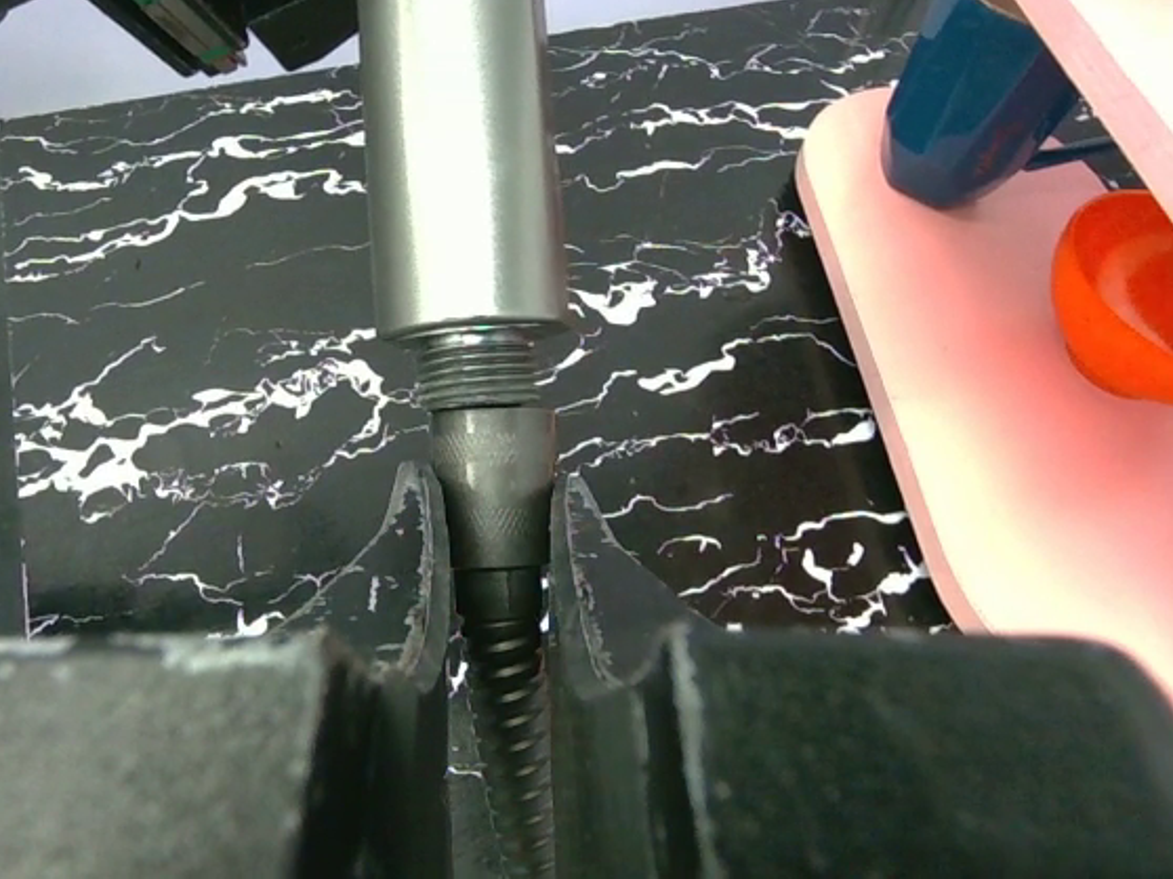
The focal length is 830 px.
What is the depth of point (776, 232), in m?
0.468
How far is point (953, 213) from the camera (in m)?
0.445
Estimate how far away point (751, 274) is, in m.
0.447
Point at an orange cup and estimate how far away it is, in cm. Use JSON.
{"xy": [1117, 278], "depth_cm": 37.6}
